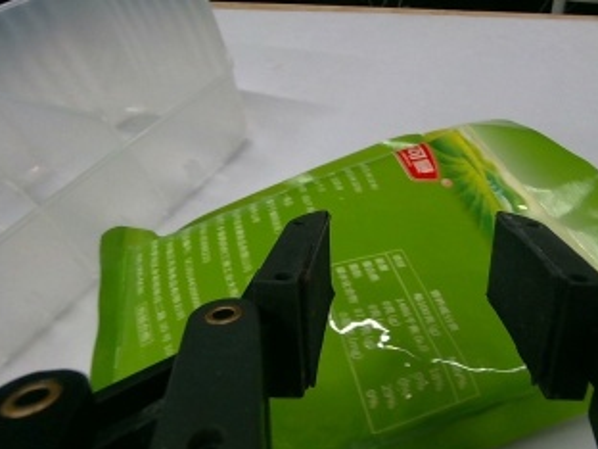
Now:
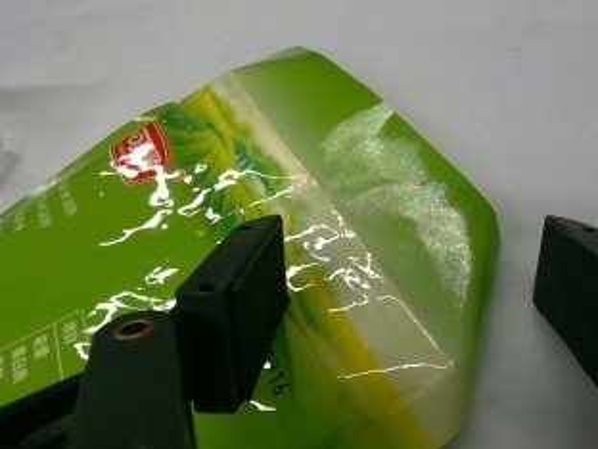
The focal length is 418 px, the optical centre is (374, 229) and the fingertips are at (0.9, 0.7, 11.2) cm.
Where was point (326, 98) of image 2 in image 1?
[549, 161]
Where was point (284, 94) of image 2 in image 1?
[514, 150]
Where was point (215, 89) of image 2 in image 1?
[462, 133]
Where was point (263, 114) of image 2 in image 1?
[500, 159]
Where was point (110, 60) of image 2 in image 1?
[322, 89]
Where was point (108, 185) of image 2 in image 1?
[398, 176]
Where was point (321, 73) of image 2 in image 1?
[539, 143]
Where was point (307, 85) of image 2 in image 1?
[532, 149]
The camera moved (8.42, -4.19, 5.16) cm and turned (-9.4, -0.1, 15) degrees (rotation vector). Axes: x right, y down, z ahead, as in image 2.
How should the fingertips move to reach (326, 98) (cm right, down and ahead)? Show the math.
Same point in image 1: (549, 161)
Lens distortion: small
With the camera's turn undone = (549, 161) rotated by (9.4, 0.1, -15) degrees = (525, 42)
Shift in x = 525 - 326 = 199 px
Pixels from centre = 525 - 374 = 151 px
Depth = (focal length · move right - pixels from centre · move ahead) / shift = (418 · 8.42 - 151 · 5.16) / 199 = (3519.56 - 779.16) / 199 = 2740.4 / 199 = 13.8 cm
Right of the camera = (x - centre x) · depth / focal length = (326 - 374) · 13.8 / 418 = -1.6 cm
Down from the camera = (y - centre y) · depth / focal length = (98 - 229) · 13.8 / 418 = -4.3 cm
Offset = (right, down, depth) - fingertips = (-1.6, -4.3, 13.8) - (0.9, 0.7, 11.2) = (-2.5, -5.0, 2.6) cm
If I closed now, would that point be between the fingertips? no
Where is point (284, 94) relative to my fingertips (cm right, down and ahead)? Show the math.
Same point in image 1: (514, 150)
Lens distortion: small
With the camera's turn undone = (514, 150) rotated by (9.4, 0.1, -15) degrees = (486, 40)
Shift in x = 486 - 284 = 202 px
Pixels from centre = 486 - 374 = 112 px
Depth = (focal length · move right - pixels from centre · move ahead) / shift = (418 · 8.42 - 112 · 5.16) / 202 = (3519.56 - 577.92) / 202 = 2941.64 / 202 = 14.6 cm
Right of the camera = (x - centre x) · depth / focal length = (284 - 374) · 14.6 / 418 = -3.1 cm
Down from the camera = (y - centre y) · depth / focal length = (94 - 229) · 14.6 / 418 = -4.7 cm
Offset = (right, down, depth) - fingertips = (-3.1, -4.7, 14.6) - (0.9, 0.7, 11.2) = (-4.0, -5.4, 3.4) cm
If I closed now, would that point be between the fingertips? no
